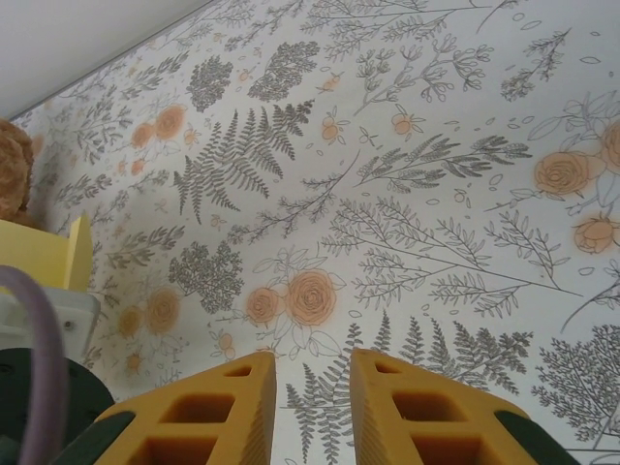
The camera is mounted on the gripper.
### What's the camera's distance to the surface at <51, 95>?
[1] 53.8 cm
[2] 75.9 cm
1

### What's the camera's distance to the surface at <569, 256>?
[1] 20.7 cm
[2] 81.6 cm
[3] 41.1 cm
1

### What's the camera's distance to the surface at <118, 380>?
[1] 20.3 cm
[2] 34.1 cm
2

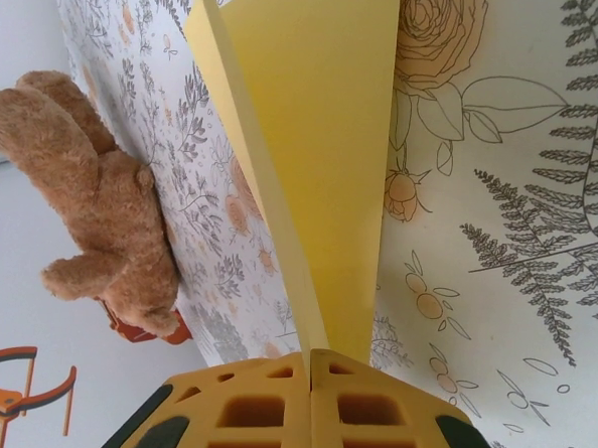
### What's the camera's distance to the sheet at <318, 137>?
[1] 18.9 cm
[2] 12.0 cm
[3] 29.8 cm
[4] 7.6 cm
2

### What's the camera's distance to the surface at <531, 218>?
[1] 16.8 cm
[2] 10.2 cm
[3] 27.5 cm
2

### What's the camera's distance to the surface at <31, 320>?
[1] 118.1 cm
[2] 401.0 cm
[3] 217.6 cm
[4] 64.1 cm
4

